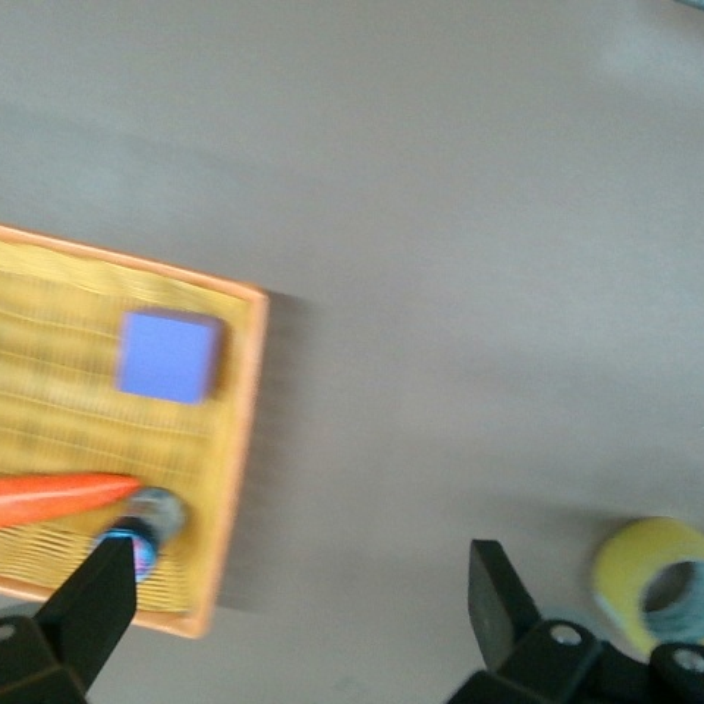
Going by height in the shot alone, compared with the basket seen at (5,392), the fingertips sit lower.
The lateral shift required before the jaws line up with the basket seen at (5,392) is 27 cm to the left.
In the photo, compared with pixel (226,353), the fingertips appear lower.
